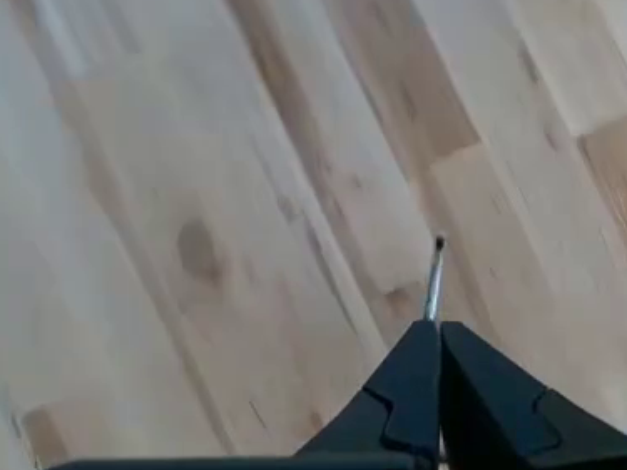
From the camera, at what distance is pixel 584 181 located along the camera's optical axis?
0.859 ft

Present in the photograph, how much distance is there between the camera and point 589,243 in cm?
25.9

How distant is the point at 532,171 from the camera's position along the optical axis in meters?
0.265

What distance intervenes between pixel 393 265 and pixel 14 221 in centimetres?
19.1

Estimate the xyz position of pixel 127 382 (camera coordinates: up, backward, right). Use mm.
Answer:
(-73, -281, -90)

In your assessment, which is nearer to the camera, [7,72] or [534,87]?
[534,87]

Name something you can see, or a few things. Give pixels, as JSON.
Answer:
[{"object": "thin stick", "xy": [433, 283]}]

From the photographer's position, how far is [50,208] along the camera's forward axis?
0.293 m

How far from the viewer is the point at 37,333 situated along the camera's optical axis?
0.947 ft

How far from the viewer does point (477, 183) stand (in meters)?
0.268

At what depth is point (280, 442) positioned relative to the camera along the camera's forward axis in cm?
27.0

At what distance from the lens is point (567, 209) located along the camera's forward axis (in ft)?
0.858

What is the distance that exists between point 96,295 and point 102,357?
0.031 m

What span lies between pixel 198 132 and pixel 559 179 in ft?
0.607

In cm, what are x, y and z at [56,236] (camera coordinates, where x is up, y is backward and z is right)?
(-0.1, -29.2, -12.6)

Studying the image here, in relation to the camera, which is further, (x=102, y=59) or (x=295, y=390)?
(x=102, y=59)
